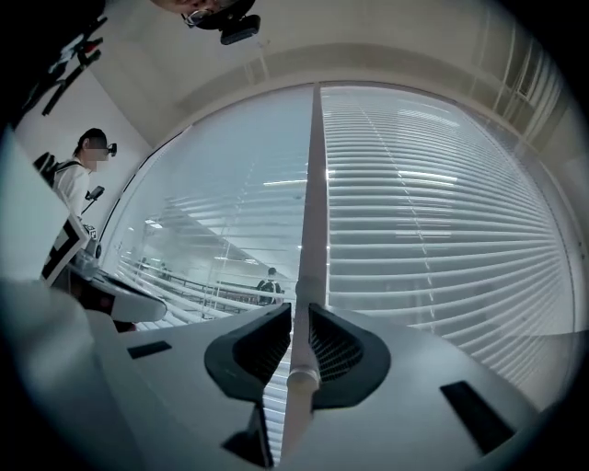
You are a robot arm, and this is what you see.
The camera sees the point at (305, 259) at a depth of 0.156m.
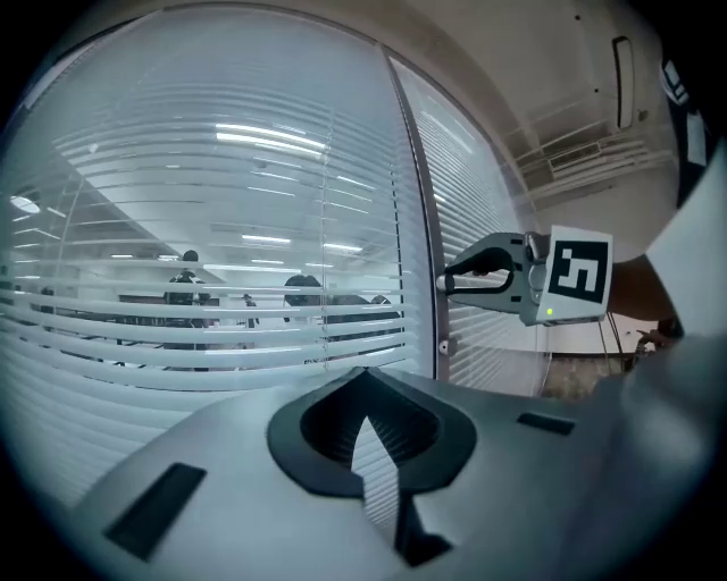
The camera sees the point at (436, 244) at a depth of 0.267m.
